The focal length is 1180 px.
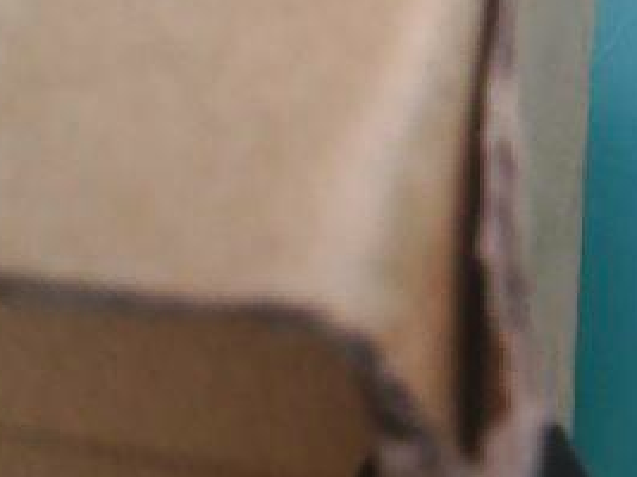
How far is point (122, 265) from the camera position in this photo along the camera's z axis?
0.085 meters

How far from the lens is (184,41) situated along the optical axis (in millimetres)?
97

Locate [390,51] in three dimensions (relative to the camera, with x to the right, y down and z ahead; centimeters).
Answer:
(0.6, -1.5, 9.5)

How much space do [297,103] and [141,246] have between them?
0.017m

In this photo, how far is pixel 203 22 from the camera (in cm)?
9.8

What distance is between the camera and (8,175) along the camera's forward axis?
91 millimetres

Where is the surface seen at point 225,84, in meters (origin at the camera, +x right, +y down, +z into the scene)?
(-0.007, -0.012, 0.094)

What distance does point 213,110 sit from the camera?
3.64 inches

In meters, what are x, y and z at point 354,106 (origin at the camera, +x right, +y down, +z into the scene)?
(0.003, -0.010, 0.092)

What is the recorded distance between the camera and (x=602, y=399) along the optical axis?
23.7 centimetres

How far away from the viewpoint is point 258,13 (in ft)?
0.322

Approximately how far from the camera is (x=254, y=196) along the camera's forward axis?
87 mm

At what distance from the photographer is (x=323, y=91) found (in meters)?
0.093
